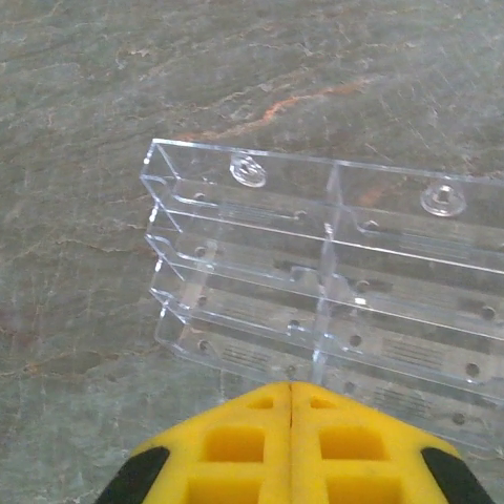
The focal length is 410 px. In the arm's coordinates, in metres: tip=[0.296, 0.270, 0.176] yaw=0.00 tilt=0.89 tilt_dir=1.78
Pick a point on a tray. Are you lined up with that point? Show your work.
Tray: pixel (374, 263)
Where the gripper would land if lowered vertically: (363, 418)
Offset right in the picture ~ 0.016 m
Offset up in the picture ~ 0.069 m
Picture right, in the arm's axes = (cos(yaw), sin(yaw)) = (cos(0.00), sin(0.00)) = (1.000, 0.000)
Picture up, in the arm's axes = (-sin(yaw), cos(yaw)) = (0.000, 1.000)
Move = offset right * picture right + offset up * picture up = 0.016 * (1.000, 0.000) + 0.069 * (0.000, 1.000) = (0.016, 0.069) m
Goal = tip + move = (0.296, 0.270) + (0.016, 0.069) = (0.312, 0.339) m
Distance to move = sqrt(0.016**2 + 0.069**2) = 0.071 m
Lined up (within 0.02 m)? 0.071 >= 0.02, so no
